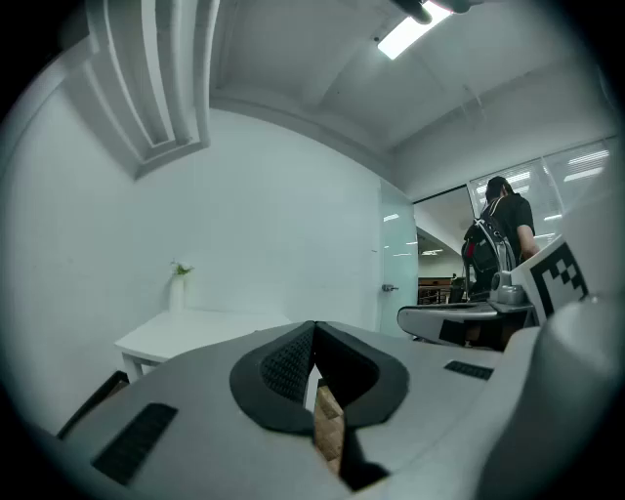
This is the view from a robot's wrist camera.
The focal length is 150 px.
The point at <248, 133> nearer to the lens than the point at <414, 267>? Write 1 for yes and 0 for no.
1

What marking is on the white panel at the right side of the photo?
It has a black-and-white square marker pattern, like a fiducial tag.

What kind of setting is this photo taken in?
An indoor room with white walls

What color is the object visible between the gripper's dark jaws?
Tan or brown

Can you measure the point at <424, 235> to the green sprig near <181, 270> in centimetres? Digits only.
403

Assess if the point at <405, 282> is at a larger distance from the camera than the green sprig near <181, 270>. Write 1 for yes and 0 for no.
1

